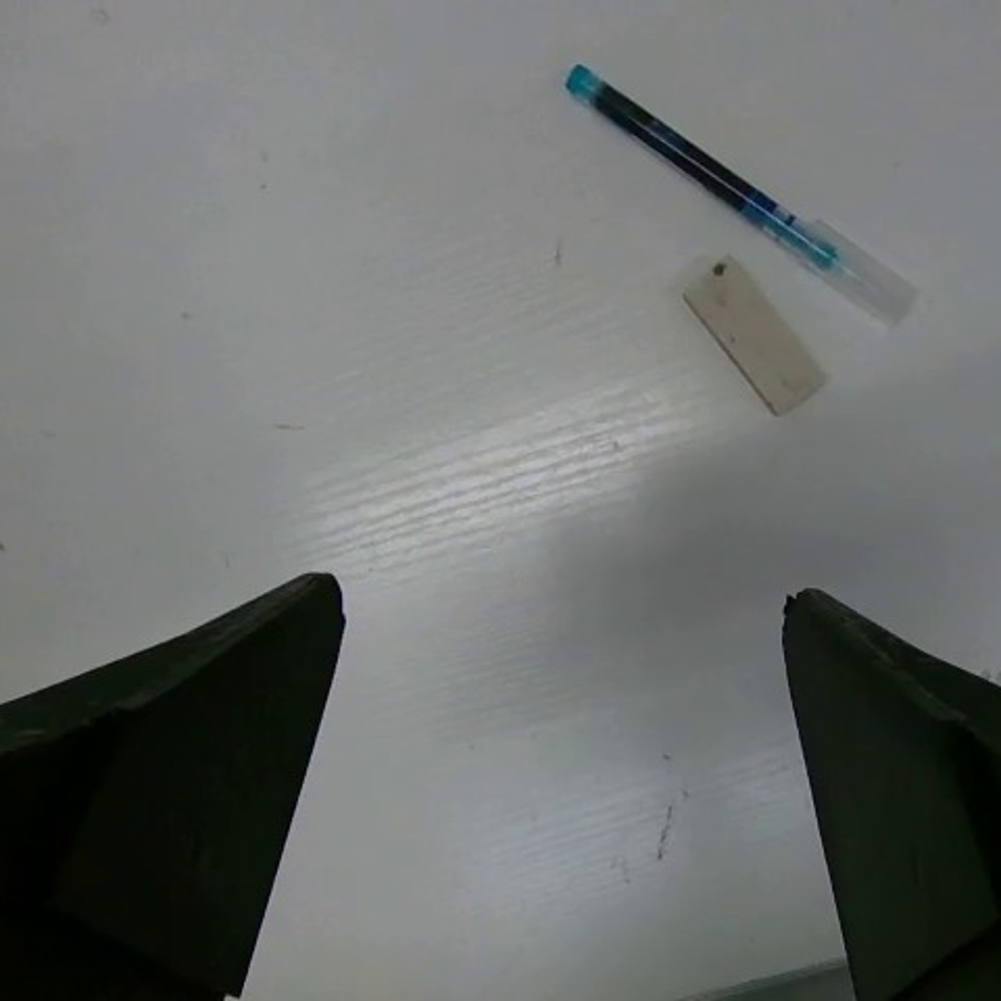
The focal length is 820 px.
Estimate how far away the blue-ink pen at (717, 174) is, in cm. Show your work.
Real size ~ 14.1 cm
Edge pixels: (571, 70), (905, 309)
Apparent size = sqrt((905 - 571)**2 + (309 - 70)**2) = 411 px
Distance = focal length * real size / apparent size = 820 * 14.1 / 411 = 28.1 cm
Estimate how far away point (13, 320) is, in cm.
30.9
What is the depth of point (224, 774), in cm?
10.5
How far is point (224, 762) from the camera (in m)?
0.105
